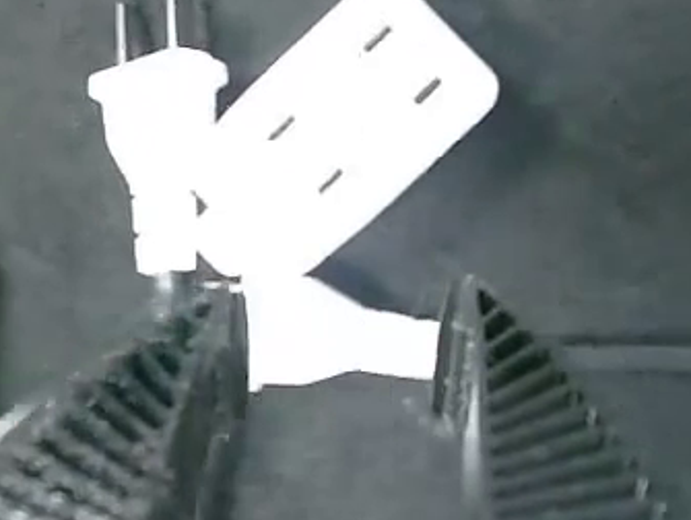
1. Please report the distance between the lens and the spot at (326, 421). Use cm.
17.9 centimeters
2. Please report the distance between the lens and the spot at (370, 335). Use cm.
17.0 centimeters
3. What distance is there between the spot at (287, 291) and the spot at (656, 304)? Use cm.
6.4 centimeters
